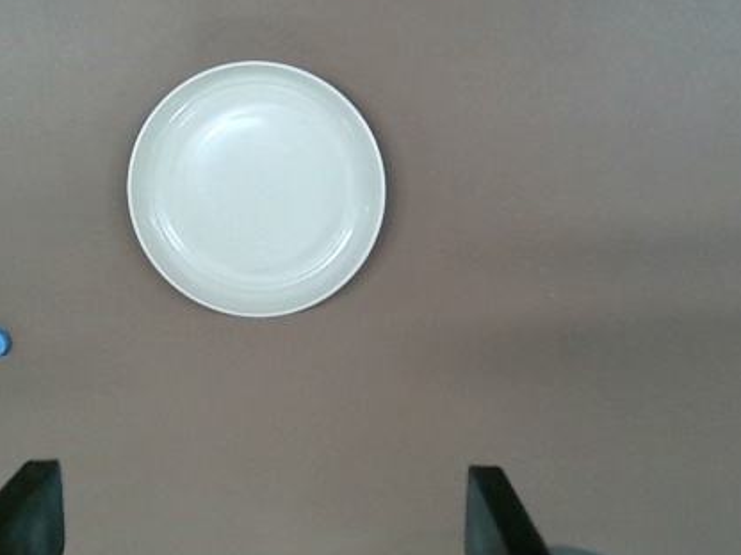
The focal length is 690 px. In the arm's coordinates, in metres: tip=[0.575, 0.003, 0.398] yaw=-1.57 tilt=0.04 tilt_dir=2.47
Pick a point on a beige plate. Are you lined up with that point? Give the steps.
Beige plate: pixel (257, 187)
Going straight down, the gripper lands at: (311, 230)
Gap right in the picture ≈ -0.043 m
Gap up in the picture ≈ 0.035 m
Picture right, in the arm's axes = (cos(yaw), sin(yaw)) = (cos(-1.57), sin(-1.57)) = (0.001, -1.000)
Picture up, in the arm's axes = (-sin(yaw), cos(yaw)) = (1.000, 0.001)
Move = gap right · picture right + gap up · picture up = -0.043 · (0.001, -1.000) + 0.035 · (1.000, 0.001) = (0.035, 0.043) m
New position = tip + move = (0.575, 0.003) + (0.035, 0.043) = (0.610, 0.046) m
Distance to move = √(0.035² + 0.043²) = 0.055 m
Lined up (within 0.02 m)? 0.055 ≥ 0.02, so no
